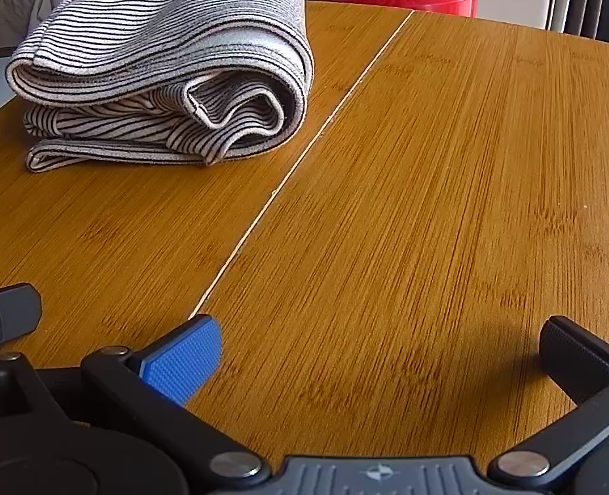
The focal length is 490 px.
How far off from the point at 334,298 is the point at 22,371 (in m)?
0.112

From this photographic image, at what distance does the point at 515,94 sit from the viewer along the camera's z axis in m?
0.257

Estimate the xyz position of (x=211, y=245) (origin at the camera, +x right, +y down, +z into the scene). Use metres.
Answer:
(-0.038, 0.000, 0.196)

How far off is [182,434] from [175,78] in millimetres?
171

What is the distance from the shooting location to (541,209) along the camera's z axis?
189 mm

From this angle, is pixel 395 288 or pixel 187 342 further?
pixel 395 288

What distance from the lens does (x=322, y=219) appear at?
0.200 m

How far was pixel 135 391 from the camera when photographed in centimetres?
8.0

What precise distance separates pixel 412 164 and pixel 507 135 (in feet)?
0.187

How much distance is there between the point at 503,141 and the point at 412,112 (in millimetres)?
52

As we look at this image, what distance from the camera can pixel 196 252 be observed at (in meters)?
0.194

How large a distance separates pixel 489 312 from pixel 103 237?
6.39 inches

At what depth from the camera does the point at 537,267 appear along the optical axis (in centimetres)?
16.8

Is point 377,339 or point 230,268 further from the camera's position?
point 230,268

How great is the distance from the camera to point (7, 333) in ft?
0.450

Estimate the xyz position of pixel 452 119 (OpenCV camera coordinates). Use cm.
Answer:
(7.7, -6.7, 24.2)

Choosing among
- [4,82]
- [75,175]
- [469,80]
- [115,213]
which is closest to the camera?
[115,213]

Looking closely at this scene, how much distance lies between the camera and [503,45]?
12.06 inches

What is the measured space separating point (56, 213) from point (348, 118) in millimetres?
159

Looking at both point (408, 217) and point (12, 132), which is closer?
point (408, 217)

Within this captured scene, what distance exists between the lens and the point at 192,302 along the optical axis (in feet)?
0.579

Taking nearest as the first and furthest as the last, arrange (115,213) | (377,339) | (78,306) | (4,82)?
(377,339)
(78,306)
(115,213)
(4,82)

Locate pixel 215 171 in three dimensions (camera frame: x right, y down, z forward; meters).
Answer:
(-0.043, -0.035, 0.230)
